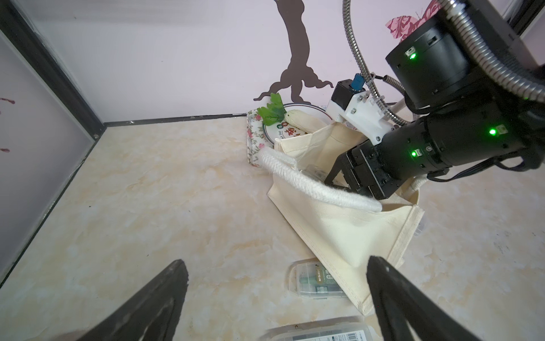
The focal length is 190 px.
[INFO] the bag located at (x=348, y=233) forward offset from the jaw tips along the approach axis (centimetres): 11.1
[INFO] side offset from the fingertips to the bag located at (x=348, y=233) (centimetres): 9.1 right
